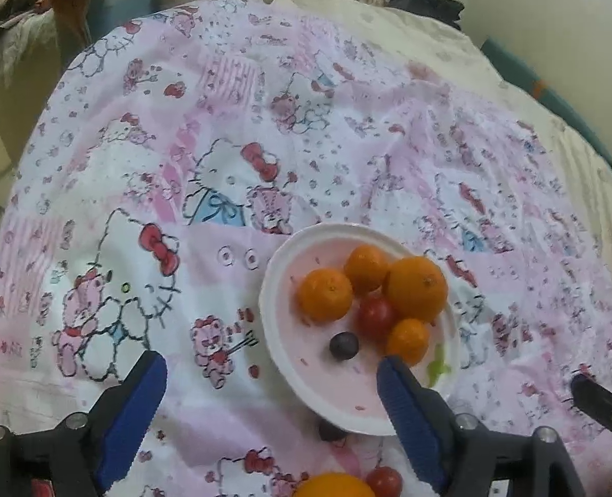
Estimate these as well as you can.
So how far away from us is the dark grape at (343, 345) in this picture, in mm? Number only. 243
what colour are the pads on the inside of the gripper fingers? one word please blue
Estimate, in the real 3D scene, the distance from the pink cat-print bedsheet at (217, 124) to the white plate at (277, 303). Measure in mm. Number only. 246
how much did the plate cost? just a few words can't tell from the photo
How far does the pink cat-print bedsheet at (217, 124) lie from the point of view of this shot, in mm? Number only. 362
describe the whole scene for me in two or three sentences a round plate holding several orange fruits, a red one and a small dark one sits on a pinkish sheet with a cartoon cat print. a few more round items lie on the sheet near the bottom of the view. two gripper fingers reach in from the lower edge, and one overlaps the plate.
